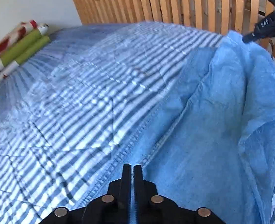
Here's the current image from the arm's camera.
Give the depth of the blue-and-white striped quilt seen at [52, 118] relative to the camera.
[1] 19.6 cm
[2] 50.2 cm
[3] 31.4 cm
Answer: 3
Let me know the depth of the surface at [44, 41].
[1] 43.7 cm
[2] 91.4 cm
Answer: 2
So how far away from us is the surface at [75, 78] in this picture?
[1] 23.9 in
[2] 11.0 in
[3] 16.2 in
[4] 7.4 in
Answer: 3
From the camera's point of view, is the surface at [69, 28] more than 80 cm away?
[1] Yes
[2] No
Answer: 1
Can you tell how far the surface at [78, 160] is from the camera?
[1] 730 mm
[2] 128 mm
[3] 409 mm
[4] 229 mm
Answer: 4
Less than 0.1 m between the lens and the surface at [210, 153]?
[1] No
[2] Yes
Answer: 1
